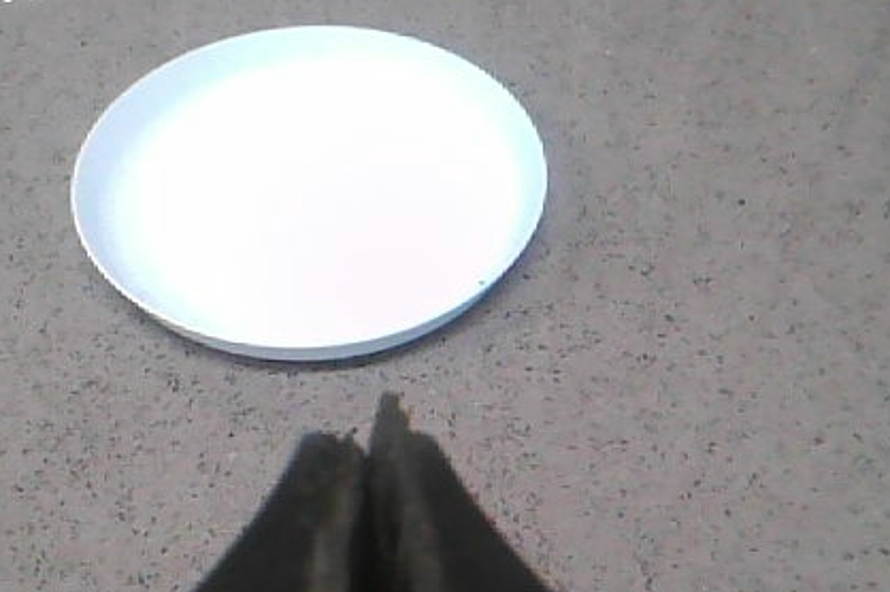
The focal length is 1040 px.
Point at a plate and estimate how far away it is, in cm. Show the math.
Position in the image: (301, 190)
Edges: (71, 192), (544, 192)
Size in the image = 544 - 71 = 473 px
Physical size ≈ 18.1 cm
Distance from the camera = focal length · physical size / size in the image = 1040 · 18.1 / 473 = 39.8 cm
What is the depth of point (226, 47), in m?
0.463
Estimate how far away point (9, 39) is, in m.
0.503
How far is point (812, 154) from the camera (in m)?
0.437
